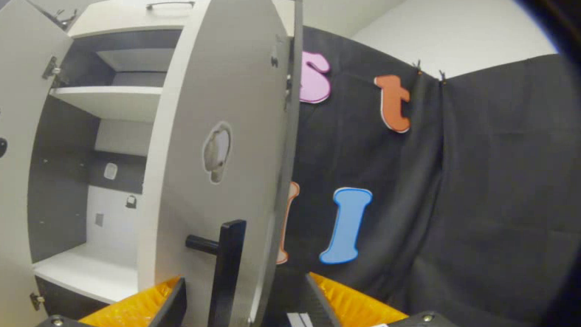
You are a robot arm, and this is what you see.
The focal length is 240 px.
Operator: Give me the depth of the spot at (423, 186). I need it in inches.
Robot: 34 inches
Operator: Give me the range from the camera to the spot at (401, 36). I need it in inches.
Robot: 57 inches
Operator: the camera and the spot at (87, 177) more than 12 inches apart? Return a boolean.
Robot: True
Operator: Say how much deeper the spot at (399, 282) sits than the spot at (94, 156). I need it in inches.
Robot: 15 inches
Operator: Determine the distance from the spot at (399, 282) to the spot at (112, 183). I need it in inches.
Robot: 47 inches
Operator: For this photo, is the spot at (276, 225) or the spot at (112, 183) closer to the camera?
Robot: The spot at (276, 225)
